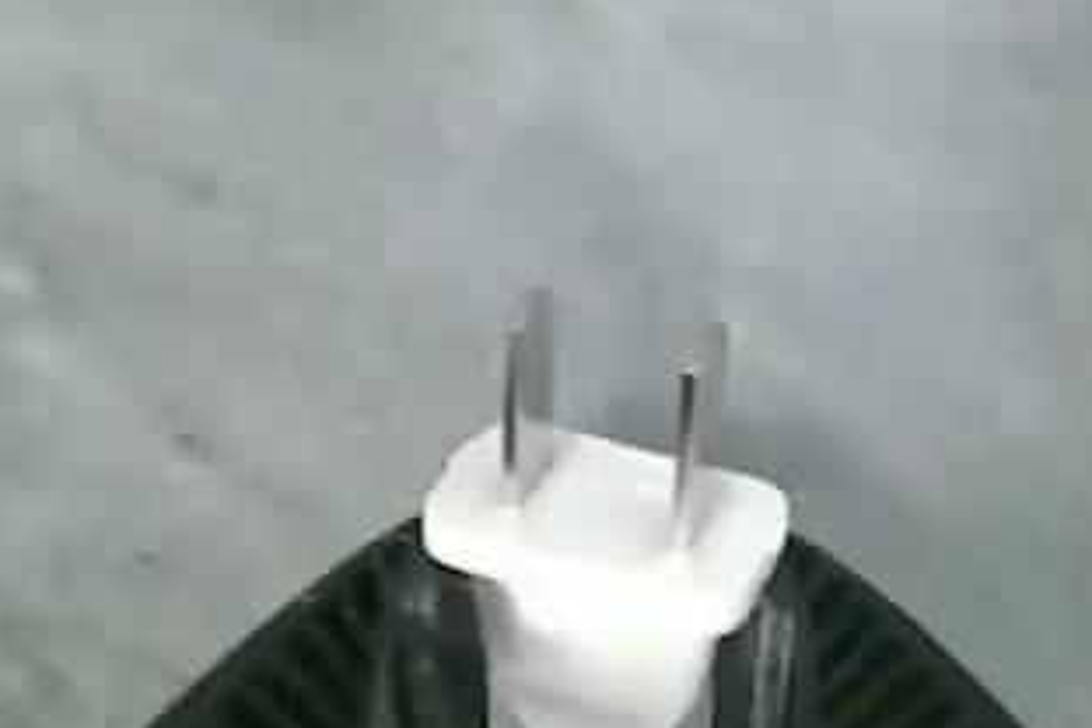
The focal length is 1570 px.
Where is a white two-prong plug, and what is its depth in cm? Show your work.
Location: (614, 558)
Endpoints: (424, 513), (711, 642)
Size in the image = sqrt((711 - 424)**2 + (642 - 513)**2) = 315 px
Real size ~ 2.2 cm
Distance from the camera = focal length * real size / size in the image = 1570 * 2.2 / 315 = 11.0 cm
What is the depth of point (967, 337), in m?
0.143
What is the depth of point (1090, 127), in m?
0.135
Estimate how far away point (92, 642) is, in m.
0.144
